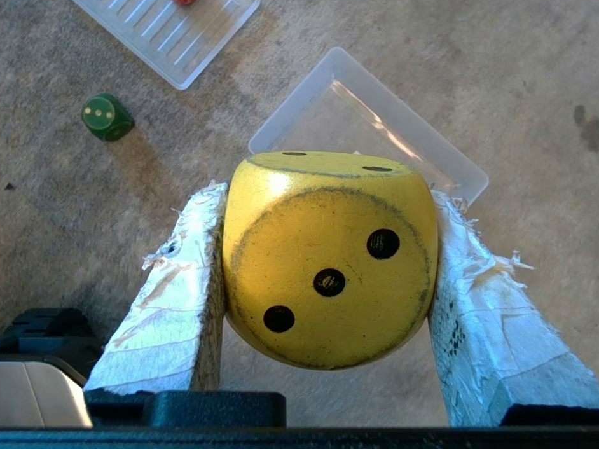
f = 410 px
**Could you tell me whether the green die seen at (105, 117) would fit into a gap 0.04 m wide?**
no

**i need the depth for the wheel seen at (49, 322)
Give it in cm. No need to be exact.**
~50 cm

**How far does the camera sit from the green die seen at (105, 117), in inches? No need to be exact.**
~22 in

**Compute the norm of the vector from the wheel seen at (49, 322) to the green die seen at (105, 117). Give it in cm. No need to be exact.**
~27 cm

